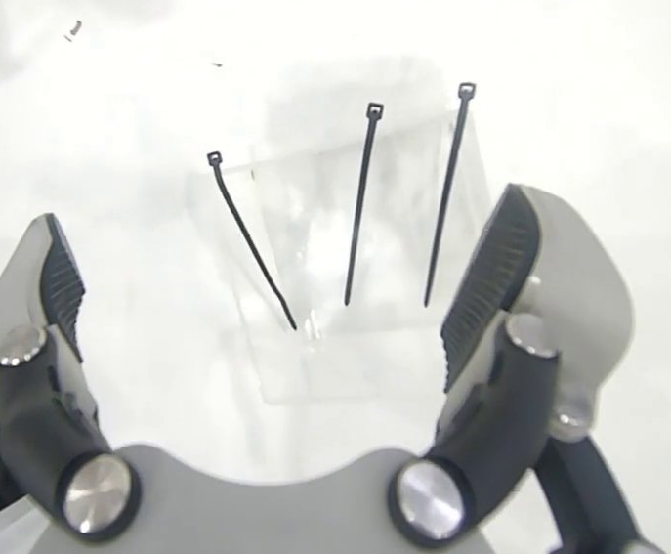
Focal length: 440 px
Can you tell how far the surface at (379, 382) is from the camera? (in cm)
It's about 21.3 centimeters away.

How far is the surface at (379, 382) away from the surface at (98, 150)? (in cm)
~17.2 centimeters

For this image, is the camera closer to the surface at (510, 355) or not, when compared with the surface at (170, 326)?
Yes.

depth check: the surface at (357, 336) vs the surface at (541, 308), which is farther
The more distant is the surface at (357, 336).

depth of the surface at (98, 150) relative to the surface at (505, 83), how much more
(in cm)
By about 3.4 centimeters.

